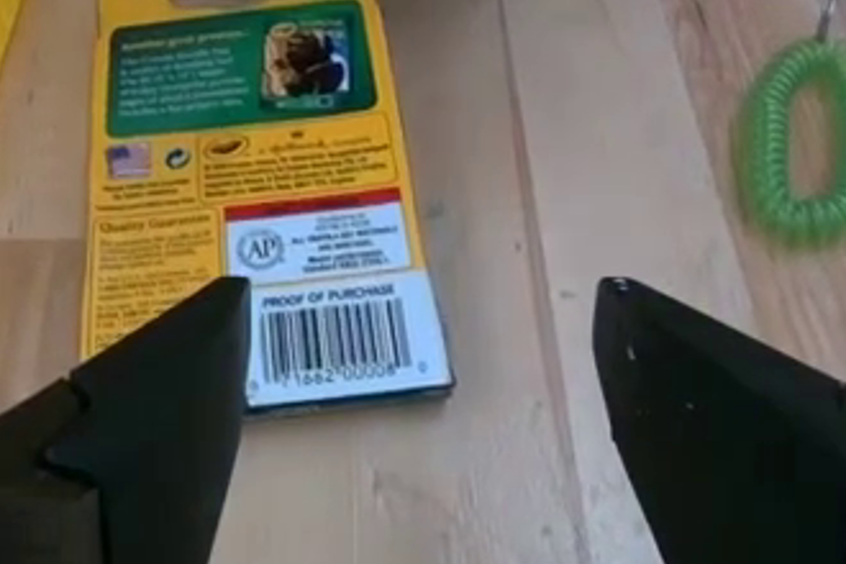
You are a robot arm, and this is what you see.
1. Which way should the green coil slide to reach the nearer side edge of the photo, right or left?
right
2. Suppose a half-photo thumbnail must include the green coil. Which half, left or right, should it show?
right
